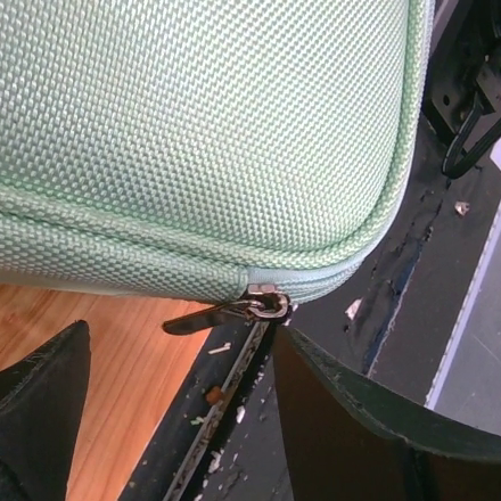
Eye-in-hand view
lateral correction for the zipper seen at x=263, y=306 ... right: 1.9 cm
